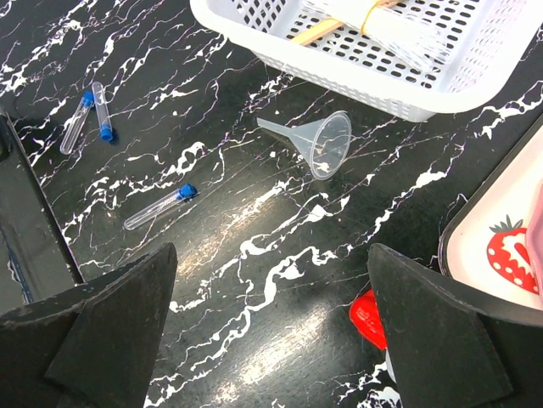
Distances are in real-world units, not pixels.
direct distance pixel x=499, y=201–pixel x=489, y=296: 24.3 cm
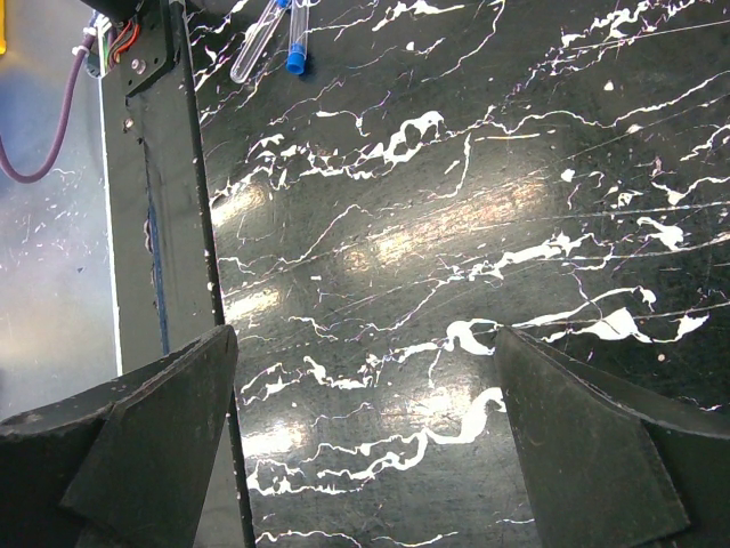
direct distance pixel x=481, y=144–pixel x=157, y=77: 33.3 cm
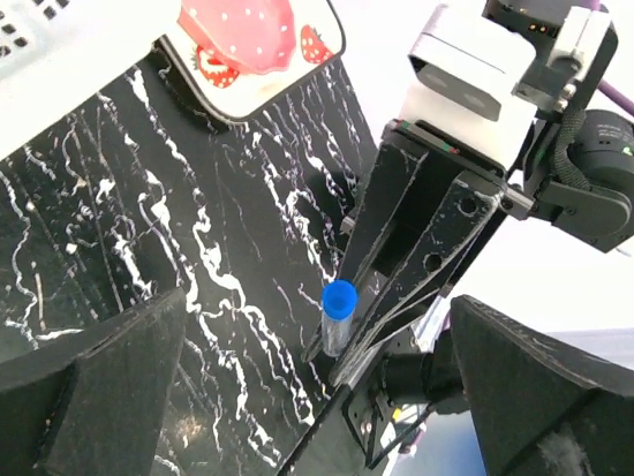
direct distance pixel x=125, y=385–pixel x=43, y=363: 2.2 cm
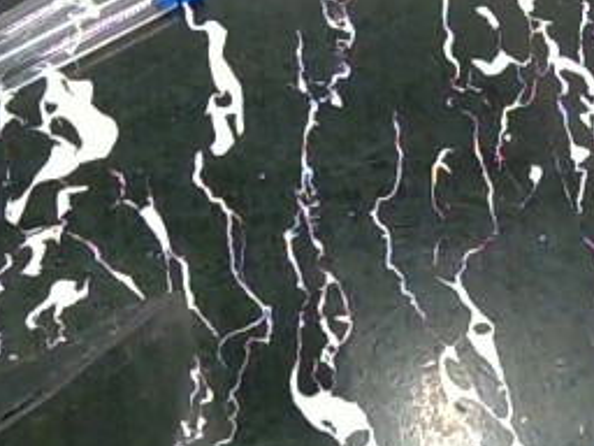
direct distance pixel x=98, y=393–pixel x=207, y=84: 24.6 cm
